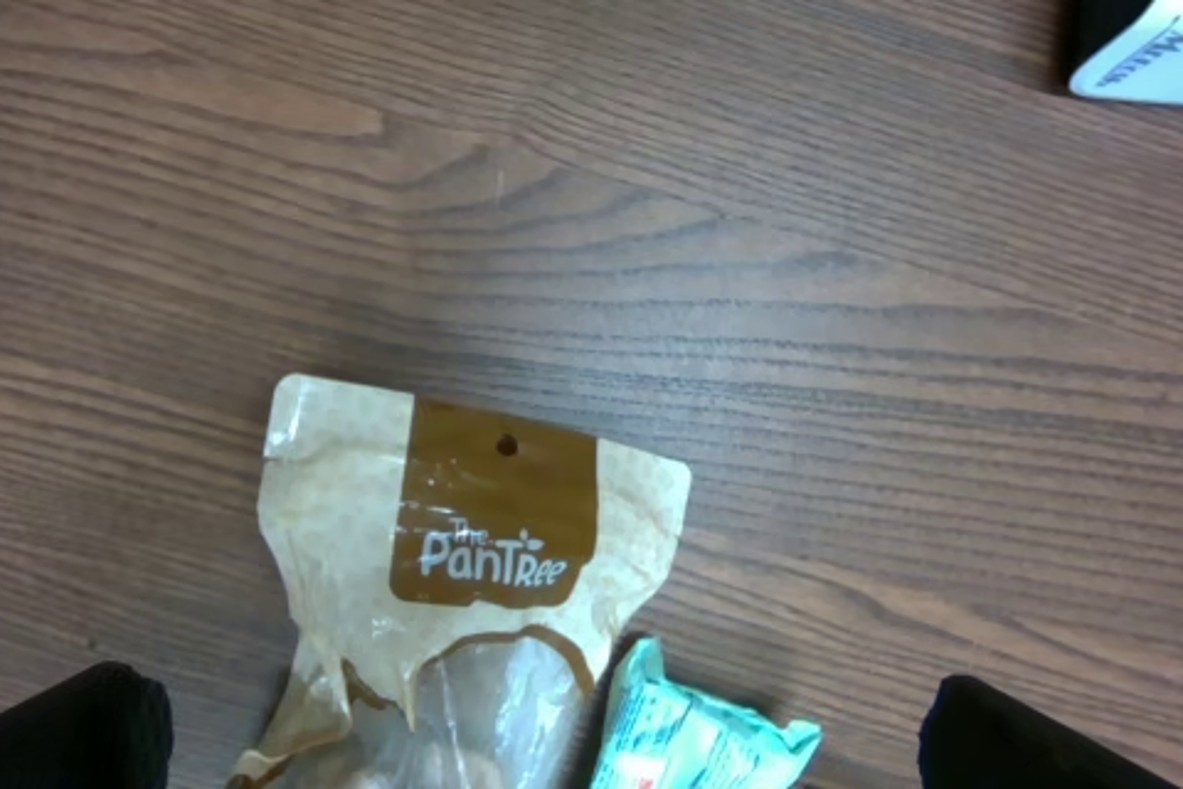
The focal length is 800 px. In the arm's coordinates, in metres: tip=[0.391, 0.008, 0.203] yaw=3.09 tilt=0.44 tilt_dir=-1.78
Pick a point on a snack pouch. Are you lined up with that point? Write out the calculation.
Snack pouch: pixel (476, 538)
Where the gripper would land: (497, 526)
Error right in the picture ≈ -0.007 m
Error up in the picture ≈ -0.003 m
Picture right, in the arm's axes = (cos(yaw), sin(yaw)) = (cos(3.09), sin(3.09)) = (-0.999, 0.052)
Picture up, in the arm's axes = (-sin(yaw), cos(yaw)) = (-0.052, -0.999)
Move = error right * picture right + error up * picture up = -0.007 * (-0.999, 0.052) + (-0.003) * (-0.052, -0.999) = (0.007, 0.003) m
Target = tip + move = (0.391, 0.008) + (0.007, 0.003) = (0.398, 0.011) m
Distance to move = sqrt(0.007^2 + 0.003^2) = 0.008 m
Lined up (within 0.02 m)? 0.008 < 0.02, so yes
